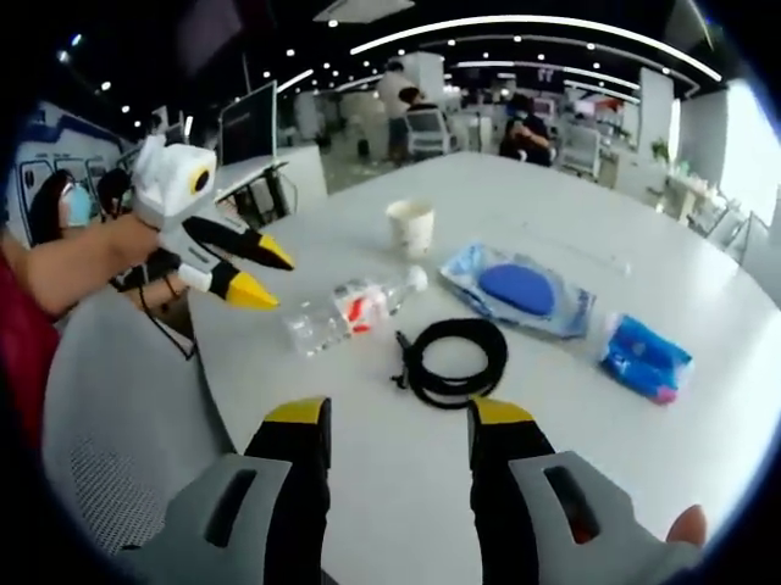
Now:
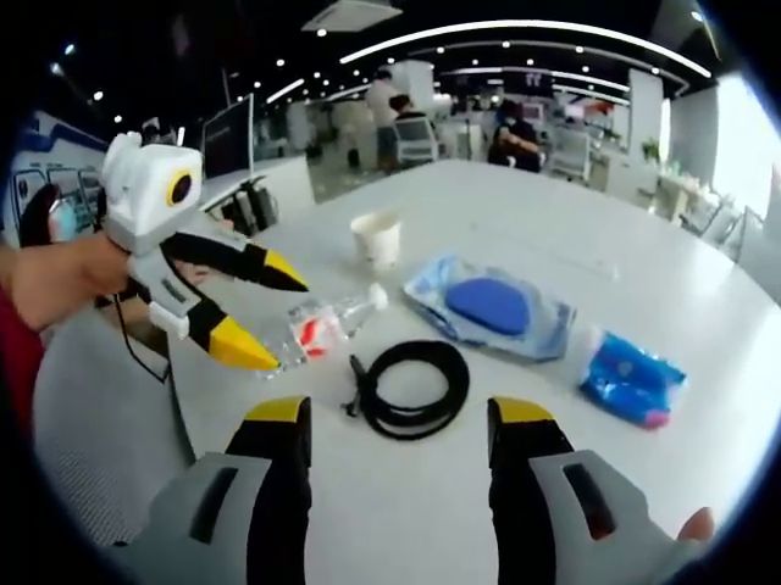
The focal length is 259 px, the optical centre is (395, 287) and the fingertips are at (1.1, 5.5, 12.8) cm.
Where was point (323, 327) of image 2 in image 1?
[370, 305]
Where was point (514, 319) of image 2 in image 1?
[541, 301]
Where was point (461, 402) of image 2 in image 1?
[499, 375]
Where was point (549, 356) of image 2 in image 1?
[574, 334]
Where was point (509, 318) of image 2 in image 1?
[536, 300]
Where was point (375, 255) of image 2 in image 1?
[410, 239]
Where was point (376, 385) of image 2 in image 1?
[421, 358]
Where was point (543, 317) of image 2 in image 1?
[566, 301]
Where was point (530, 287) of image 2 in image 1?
[554, 274]
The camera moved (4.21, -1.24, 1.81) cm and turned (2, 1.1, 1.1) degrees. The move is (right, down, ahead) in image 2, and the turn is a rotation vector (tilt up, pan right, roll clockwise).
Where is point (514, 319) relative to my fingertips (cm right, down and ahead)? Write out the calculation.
In image 1: (541, 301)
Lens distortion: too large to triangulate
Depth ~ 27.4 cm
Right of the camera ~ 13.6 cm
Down from the camera ~ 3.7 cm
Offset = (right, down, depth) - fingertips = (13.6, 3.7, 27.4) - (1.1, 5.5, 12.8) = (12.5, -1.8, 14.6) cm
Between the fingers? no
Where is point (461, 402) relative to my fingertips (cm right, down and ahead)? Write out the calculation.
In image 1: (499, 375)
Lens distortion: too large to triangulate
Depth ~ 21.2 cm
Right of the camera ~ 5.9 cm
Down from the camera ~ 10.3 cm
Offset = (right, down, depth) - fingertips = (5.9, 10.3, 21.2) - (1.1, 5.5, 12.8) = (4.8, 4.8, 8.4) cm
Between the fingers? no
